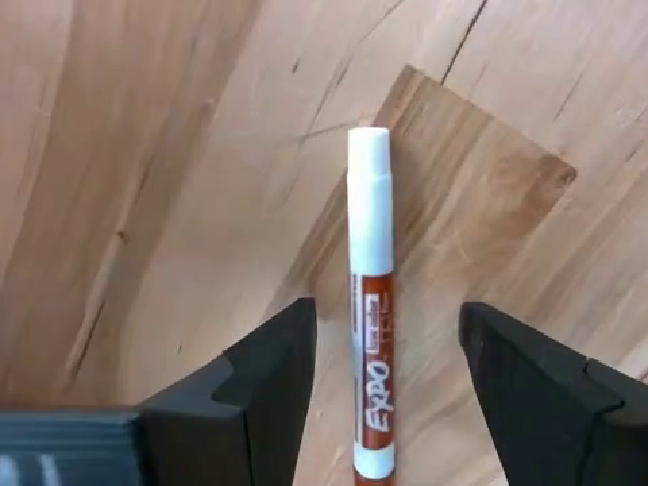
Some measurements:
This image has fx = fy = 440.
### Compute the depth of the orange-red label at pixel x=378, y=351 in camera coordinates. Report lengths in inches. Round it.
Close to 4 in.

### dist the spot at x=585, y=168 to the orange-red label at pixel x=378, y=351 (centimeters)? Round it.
About 6 cm apart.

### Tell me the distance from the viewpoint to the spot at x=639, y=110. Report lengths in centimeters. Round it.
8 cm or so.

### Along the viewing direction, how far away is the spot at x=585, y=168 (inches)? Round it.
I'd say 3 in.

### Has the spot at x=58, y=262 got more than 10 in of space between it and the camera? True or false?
False.

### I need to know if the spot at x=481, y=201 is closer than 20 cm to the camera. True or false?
True.

